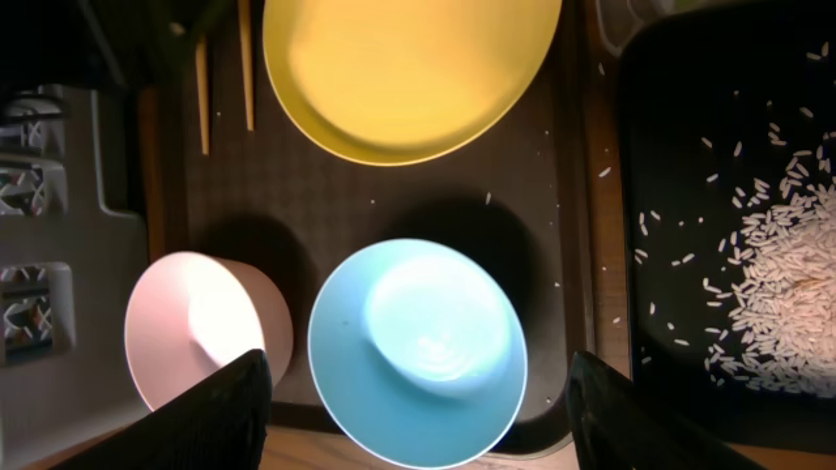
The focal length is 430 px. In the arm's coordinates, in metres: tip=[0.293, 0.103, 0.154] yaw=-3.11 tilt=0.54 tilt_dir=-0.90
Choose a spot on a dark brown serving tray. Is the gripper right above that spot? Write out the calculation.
Dark brown serving tray: pixel (274, 206)
Spot straight below the gripper: (507, 293)
Offset right in the image ≈ -0.162 m
Offset up in the image ≈ 0.052 m
Image right, in the arm's axes = (cos(yaw), sin(yaw)) = (cos(-3.11), sin(-3.11)) = (-1.000, -0.032)
Image up, in the arm's axes = (-sin(yaw), cos(yaw)) = (0.032, -1.000)
Move = offset right * image right + offset up * image up = -0.162 * (-1.000, -0.032) + 0.052 * (0.032, -1.000) = (0.164, -0.047) m
Goal = tip + move = (0.293, 0.103) + (0.164, -0.047) = (0.457, 0.056) m
Length of the move = sqrt(0.164^2 + (-0.047)^2) = 0.171 m
Lined up (within 0.02 m)? 0.171 >= 0.02, so no
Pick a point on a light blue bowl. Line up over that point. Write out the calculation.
Light blue bowl: pixel (416, 341)
Spot straight below the gripper: (507, 293)
Offset right in the image ≈ -0.056 m
Offset up in the image ≈ -0.032 m
Image right, in the arm's axes = (cos(yaw), sin(yaw)) = (cos(-3.11), sin(-3.11)) = (-1.000, -0.032)
Image up, in the arm's axes = (-sin(yaw), cos(yaw)) = (0.032, -1.000)
Move = offset right * image right + offset up * image up = -0.056 * (-1.000, -0.032) + (-0.032) * (0.032, -1.000) = (0.055, 0.034) m
Goal = tip + move = (0.293, 0.103) + (0.055, 0.034) = (0.348, 0.137) m
Length of the move = sqrt(0.055^2 + 0.034^2) = 0.065 m
Lined up already (within 0.02 m)? 0.065 >= 0.02, so no
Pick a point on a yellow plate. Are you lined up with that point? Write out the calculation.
Yellow plate: pixel (401, 73)
Spot straight below the gripper: (507, 293)
Offset right in the image ≈ -0.066 m
Offset up in the image ≈ 0.134 m
Image right, in the arm's axes = (cos(yaw), sin(yaw)) = (cos(-3.11), sin(-3.11)) = (-1.000, -0.032)
Image up, in the arm's axes = (-sin(yaw), cos(yaw)) = (0.032, -1.000)
Move = offset right * image right + offset up * image up = -0.066 * (-1.000, -0.032) + 0.134 * (0.032, -1.000) = (0.070, -0.132) m
Goal = tip + move = (0.293, 0.103) + (0.070, -0.132) = (0.363, -0.029) m
Length of the move = sqrt(0.070^2 + (-0.132)^2) = 0.149 m
Lined up (within 0.02 m)? 0.149 >= 0.02, so no
